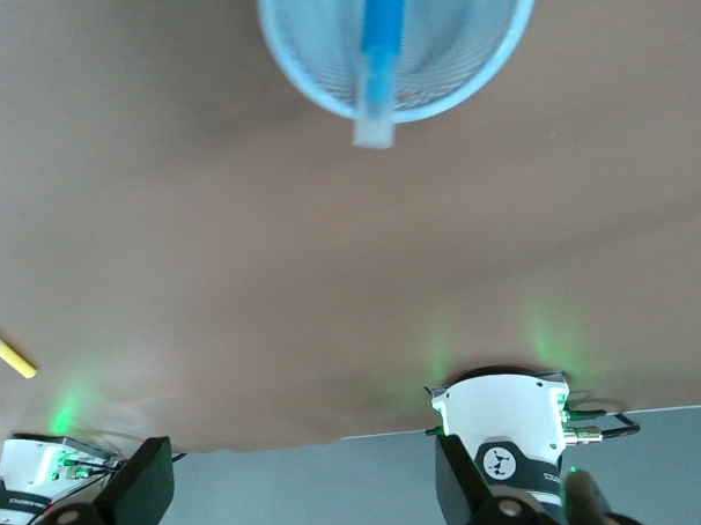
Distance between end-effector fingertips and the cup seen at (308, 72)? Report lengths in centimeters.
14.3
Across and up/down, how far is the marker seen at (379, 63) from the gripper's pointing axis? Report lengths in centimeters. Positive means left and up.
[-2.9, 14.3]
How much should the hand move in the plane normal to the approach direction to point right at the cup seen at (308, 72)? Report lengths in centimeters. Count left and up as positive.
[-0.1, 13.9]
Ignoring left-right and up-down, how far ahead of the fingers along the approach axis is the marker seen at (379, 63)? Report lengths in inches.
1.1
